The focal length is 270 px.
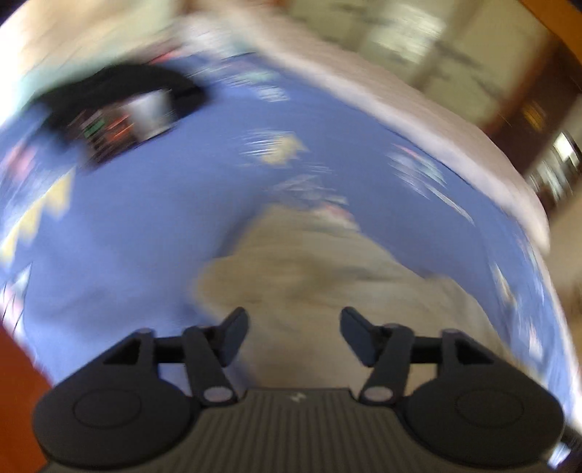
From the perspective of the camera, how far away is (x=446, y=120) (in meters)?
1.03

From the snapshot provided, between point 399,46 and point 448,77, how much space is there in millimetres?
459

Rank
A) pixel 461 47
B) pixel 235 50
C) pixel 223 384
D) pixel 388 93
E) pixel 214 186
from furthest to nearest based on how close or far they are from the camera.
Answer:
pixel 461 47, pixel 388 93, pixel 235 50, pixel 214 186, pixel 223 384

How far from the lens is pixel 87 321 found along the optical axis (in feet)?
0.53

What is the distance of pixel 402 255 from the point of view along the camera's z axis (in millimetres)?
386

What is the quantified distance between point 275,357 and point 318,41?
1.46 m

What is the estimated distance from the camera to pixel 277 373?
20.5cm

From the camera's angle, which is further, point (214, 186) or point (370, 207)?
point (370, 207)

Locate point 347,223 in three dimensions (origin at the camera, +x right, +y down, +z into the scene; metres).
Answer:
(0.071, -0.040, 0.376)

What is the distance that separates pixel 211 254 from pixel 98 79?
1.080 feet

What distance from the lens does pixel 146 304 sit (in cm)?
19.5

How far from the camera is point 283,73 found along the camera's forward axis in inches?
28.45

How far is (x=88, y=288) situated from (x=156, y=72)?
37.2cm

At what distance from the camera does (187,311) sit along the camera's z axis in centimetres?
20.6

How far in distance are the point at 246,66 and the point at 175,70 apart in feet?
1.18

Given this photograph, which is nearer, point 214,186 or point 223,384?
point 223,384

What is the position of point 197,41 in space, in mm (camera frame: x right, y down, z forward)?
(-309, -649, 611)

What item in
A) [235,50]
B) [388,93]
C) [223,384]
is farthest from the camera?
[388,93]

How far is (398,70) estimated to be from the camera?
5.589 feet

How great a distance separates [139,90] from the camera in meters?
0.29

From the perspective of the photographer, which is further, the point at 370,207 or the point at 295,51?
the point at 295,51

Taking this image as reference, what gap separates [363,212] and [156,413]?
39.8 cm

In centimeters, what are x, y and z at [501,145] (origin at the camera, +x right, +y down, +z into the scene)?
(194.1, -101.3, 189.9)
